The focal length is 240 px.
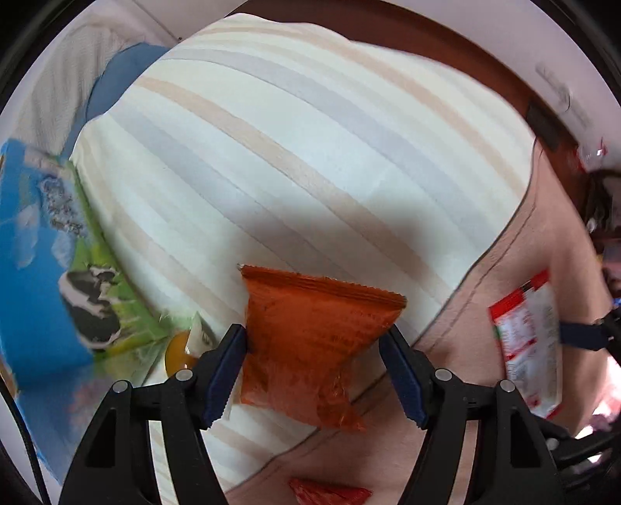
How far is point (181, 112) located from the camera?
15.1 centimetres

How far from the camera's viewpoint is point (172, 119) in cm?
15.3

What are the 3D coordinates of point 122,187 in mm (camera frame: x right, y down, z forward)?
(-176, -70, 161)

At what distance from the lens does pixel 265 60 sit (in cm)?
14.2

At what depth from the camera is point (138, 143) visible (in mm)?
158

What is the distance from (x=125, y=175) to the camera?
0.160 meters

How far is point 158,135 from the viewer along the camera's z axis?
15.5cm

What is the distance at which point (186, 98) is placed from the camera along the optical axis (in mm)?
150

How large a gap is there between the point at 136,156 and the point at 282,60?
15.5 centimetres

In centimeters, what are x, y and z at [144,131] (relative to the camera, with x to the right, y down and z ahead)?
(-15.6, -12.2, 15.7)

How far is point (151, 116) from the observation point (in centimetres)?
15.5

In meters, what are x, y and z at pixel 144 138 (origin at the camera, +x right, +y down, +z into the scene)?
(-0.154, -0.115, 0.157)

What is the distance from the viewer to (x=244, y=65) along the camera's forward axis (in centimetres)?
14.4
